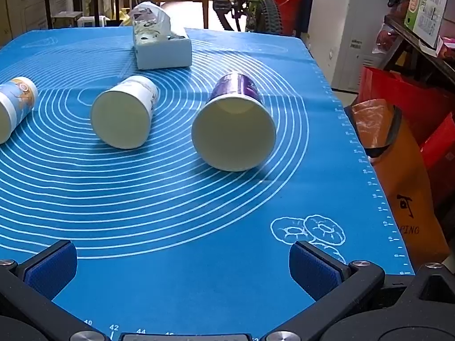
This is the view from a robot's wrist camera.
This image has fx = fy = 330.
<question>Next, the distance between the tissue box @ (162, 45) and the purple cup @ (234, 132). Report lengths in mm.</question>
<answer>256</answer>
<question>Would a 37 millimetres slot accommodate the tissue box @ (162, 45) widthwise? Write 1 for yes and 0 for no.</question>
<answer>0</answer>
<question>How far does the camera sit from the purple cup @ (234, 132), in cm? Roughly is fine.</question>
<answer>31</answer>
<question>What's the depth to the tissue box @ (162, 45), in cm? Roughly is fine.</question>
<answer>49</answer>
